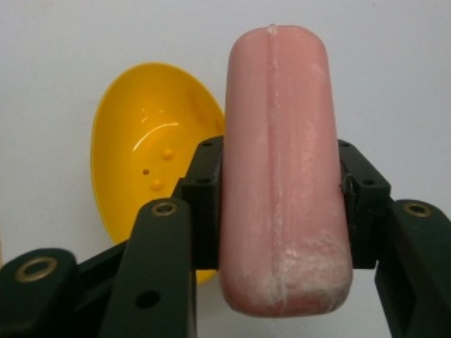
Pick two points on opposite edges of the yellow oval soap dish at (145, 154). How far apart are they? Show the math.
Real span ≈ 8.3 cm
Edge pixels: (94, 194), (192, 78)
Apparent span = √((192 - 94)² + (194 - 78)²) = 152 px
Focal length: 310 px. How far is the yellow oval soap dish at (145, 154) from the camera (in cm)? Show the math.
Distance = focal length × real span / apparent span = 310 × 8.3 / 152 = 16.9 cm
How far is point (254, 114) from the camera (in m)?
0.086
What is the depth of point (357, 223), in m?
0.079
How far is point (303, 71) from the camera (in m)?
0.090
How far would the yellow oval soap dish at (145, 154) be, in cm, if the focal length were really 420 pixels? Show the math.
Distance = focal length × real span / apparent span = 420 × 8.3 / 152 = 22.9 cm
